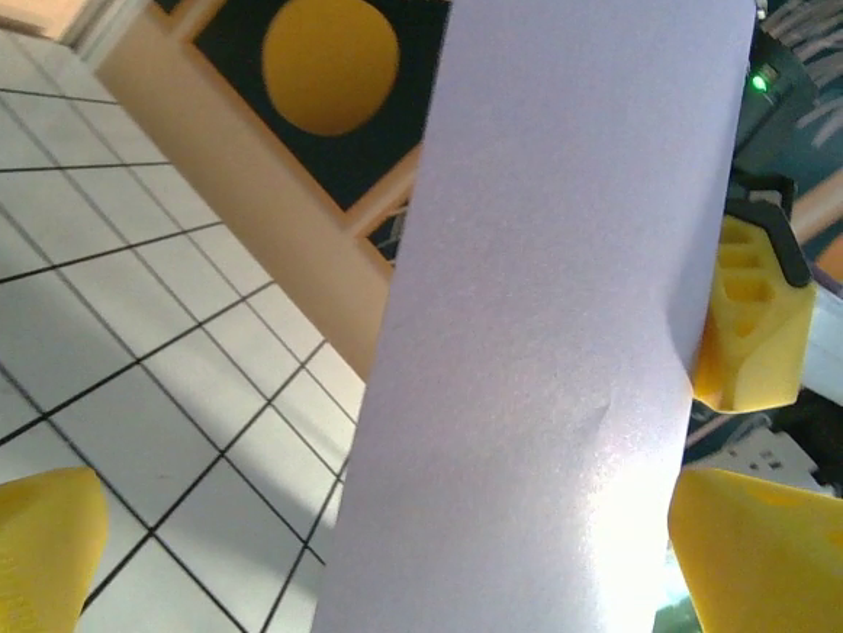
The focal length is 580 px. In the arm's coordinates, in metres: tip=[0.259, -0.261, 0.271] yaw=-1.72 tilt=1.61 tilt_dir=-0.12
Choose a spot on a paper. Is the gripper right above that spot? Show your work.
Paper: at (553, 299)
Where the gripper would land: below the image
Error right in the image ≈ 0.004 m
Error up in the image ≈ 0.023 m
Image right, in the arm's axes = (cos(yaw), sin(yaw)) = (cos(-1.72), sin(-1.72)) = (-0.149, -0.989)
Image up, in the arm's axes = (-sin(yaw), cos(yaw)) = (0.989, -0.149)
Move = error right × image right + error up × image up = 0.004 × (-0.149, -0.989) + 0.023 × (0.989, -0.149) = (0.022, -0.007) m
New position = tip + move = (0.259, -0.261) + (0.022, -0.007) = (0.281, -0.268) m
Distance to move = √(0.022² + (-0.007)²) = 0.023 m
Lined up (within 0.02 m)? 0.023 ≥ 0.02, so no
